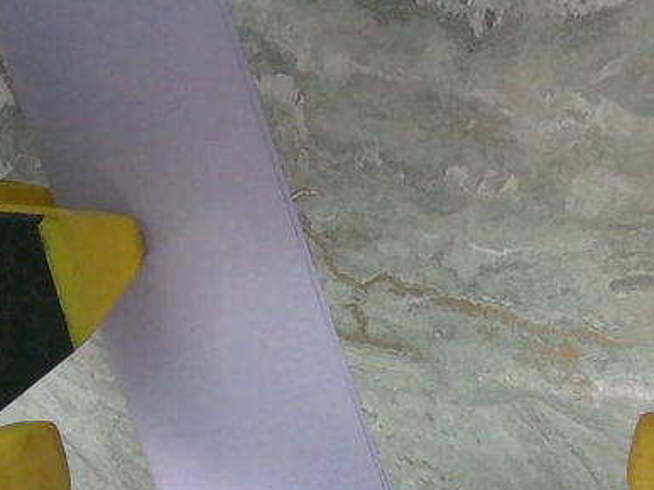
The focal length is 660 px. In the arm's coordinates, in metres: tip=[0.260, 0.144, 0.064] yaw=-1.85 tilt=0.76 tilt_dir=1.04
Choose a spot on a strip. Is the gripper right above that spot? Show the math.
Strip: at (207, 303)
Going straight down, the gripper lands at: (524, 326)
Error right in the picture ~ -0.102 m
Error up in the picture ~ -0.024 m (as if seen from straight overhead; perspective puts the point's pixel above the landing spot)
Picture right, in the arm's axes = (cos(yaw), sin(yaw)) = (cos(-1.85), sin(-1.85)) = (-0.276, -0.961)
Picture up, in the arm's axes = (-sin(yaw), cos(yaw)) = (0.961, -0.276)
Move = error right * picture right + error up * picture up = -0.102 * (-0.276, -0.961) + (-0.024) * (0.961, -0.276) = (0.005, 0.105) m
Target = tip + move = (0.260, 0.144) + (0.005, 0.105) = (0.265, 0.249) m
Distance to move = sqrt(0.005**2 + 0.105**2) = 0.105 m
Lined up (within 0.02 m)? 0.105 >= 0.02, so no
